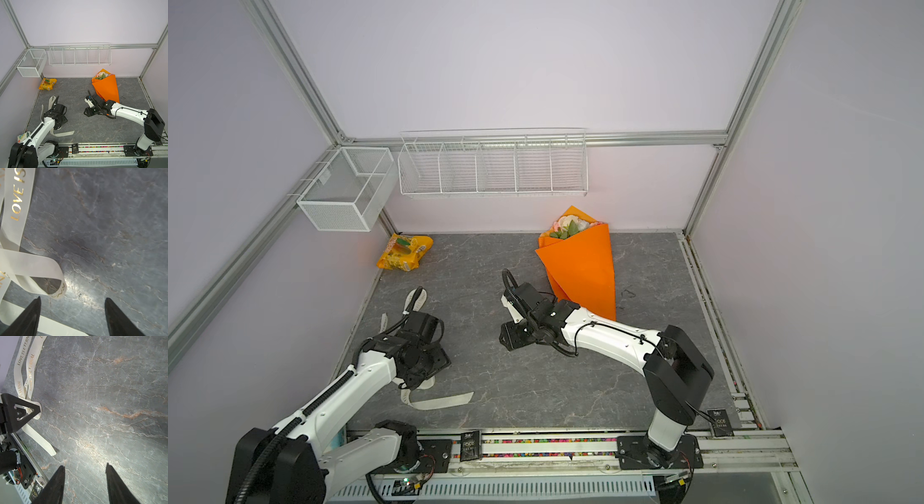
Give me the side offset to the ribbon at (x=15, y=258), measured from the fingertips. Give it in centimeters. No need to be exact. 6 cm to the left.
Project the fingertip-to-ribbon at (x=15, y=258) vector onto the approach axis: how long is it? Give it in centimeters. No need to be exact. 4 cm.
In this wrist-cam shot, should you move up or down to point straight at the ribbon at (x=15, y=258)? Up.
